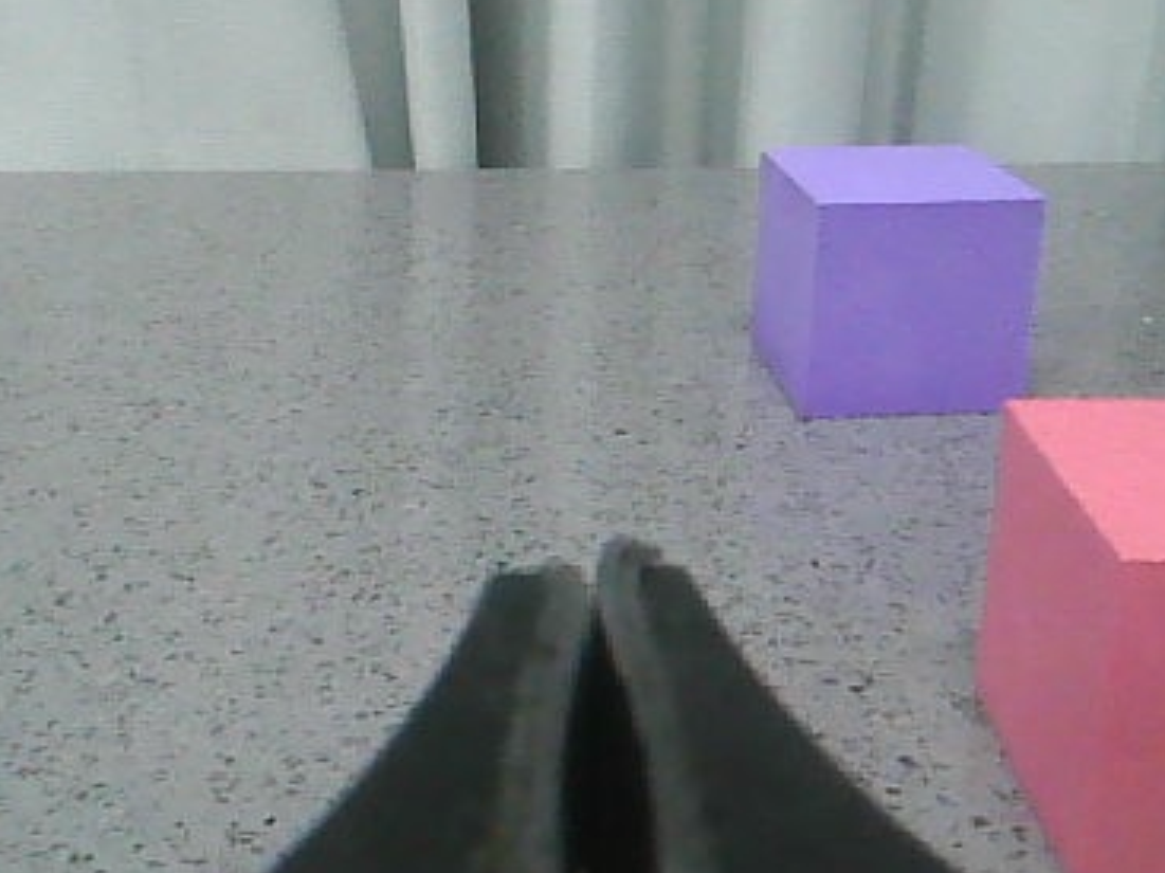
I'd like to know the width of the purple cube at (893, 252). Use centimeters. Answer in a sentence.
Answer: I'd put it at 7.9 centimeters.
